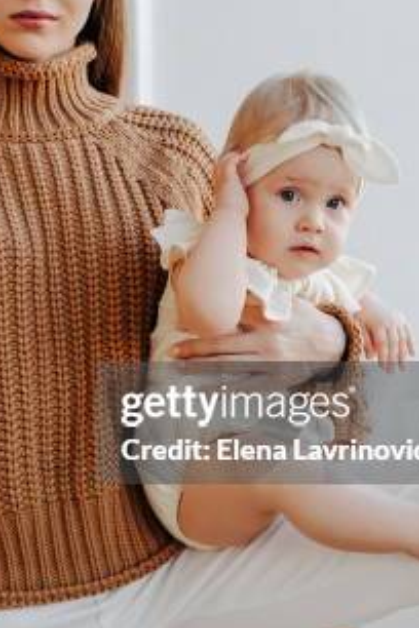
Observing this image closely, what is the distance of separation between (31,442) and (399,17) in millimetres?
1030

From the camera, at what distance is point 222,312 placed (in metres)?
1.26

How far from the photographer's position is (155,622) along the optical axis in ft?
4.57

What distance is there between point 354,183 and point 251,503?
319 millimetres

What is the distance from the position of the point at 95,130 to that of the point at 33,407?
30 cm

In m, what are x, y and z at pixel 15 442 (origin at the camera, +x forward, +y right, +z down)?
(1.35, -0.19, 0.12)

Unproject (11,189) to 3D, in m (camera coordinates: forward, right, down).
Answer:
(1.40, -0.20, -0.12)

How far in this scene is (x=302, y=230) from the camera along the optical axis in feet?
4.32

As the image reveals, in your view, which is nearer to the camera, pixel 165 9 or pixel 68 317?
pixel 68 317

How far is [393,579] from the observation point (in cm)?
132

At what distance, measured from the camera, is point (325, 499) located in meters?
1.24

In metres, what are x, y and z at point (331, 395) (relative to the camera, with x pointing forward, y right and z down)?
(1.36, 0.12, 0.08)

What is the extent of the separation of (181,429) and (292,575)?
0.17 meters

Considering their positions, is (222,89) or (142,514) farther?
(222,89)

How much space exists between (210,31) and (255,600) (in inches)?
39.0

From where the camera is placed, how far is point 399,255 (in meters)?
2.13

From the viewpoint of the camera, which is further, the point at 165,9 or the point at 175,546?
the point at 165,9

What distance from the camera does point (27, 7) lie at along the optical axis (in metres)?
1.36

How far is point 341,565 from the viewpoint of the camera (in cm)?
133

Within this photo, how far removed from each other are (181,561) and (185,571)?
0.6 inches

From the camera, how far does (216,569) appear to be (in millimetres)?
1377
